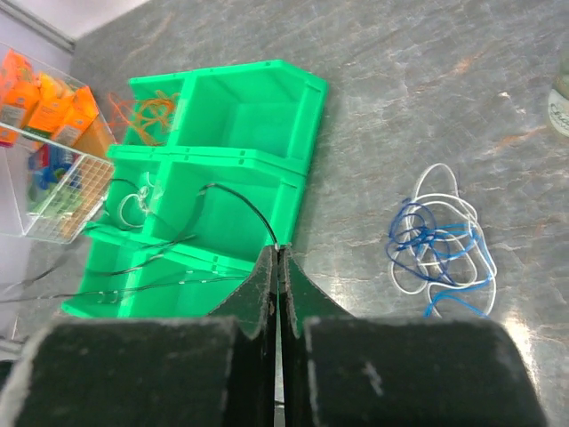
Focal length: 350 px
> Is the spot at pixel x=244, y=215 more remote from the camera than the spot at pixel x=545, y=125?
Yes.
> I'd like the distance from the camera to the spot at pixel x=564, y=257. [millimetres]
294 mm.
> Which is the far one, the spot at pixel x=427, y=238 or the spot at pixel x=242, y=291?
The spot at pixel x=427, y=238.
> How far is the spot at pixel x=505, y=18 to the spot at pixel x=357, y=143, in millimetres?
197 mm.
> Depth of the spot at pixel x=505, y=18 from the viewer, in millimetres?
362 mm.
